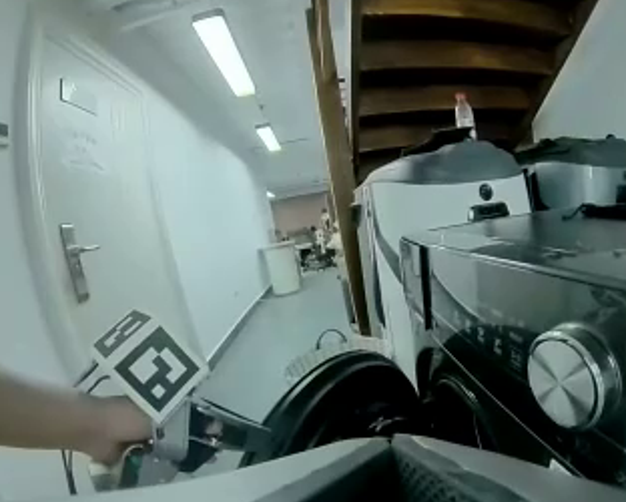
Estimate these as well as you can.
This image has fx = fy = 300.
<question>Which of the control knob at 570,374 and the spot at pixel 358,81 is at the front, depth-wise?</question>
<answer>The control knob at 570,374.</answer>
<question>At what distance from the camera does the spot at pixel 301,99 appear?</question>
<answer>Approx. 11.9 feet.</answer>
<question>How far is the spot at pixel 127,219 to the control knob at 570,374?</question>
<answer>Approx. 6.7 feet.</answer>
